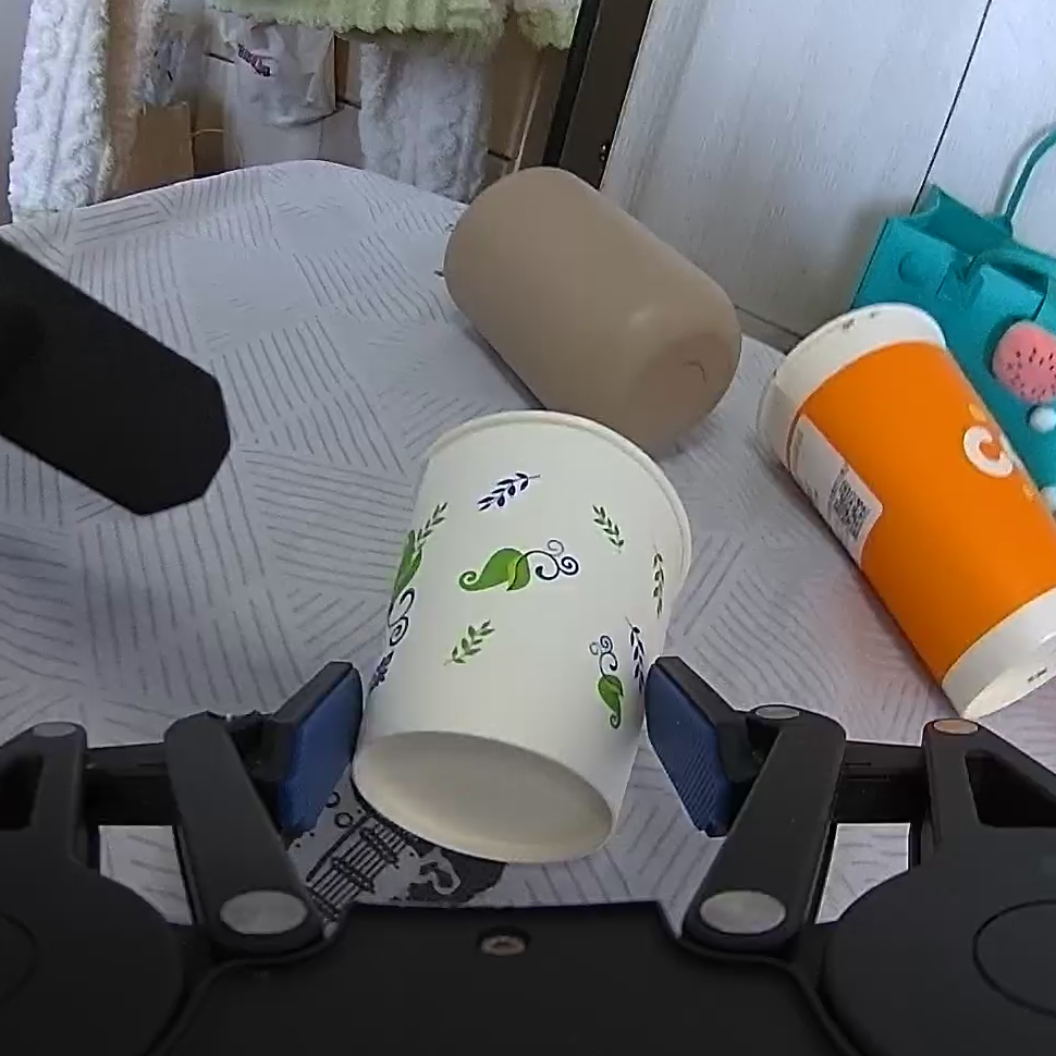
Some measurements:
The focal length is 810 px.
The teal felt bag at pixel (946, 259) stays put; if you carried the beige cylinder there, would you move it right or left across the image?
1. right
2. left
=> 1
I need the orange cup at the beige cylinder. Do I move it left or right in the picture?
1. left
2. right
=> 1
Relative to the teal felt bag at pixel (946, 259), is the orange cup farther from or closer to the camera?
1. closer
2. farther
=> 1
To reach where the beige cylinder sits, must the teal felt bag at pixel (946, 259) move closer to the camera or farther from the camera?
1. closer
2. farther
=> 1
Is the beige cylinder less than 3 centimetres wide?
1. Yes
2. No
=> 2
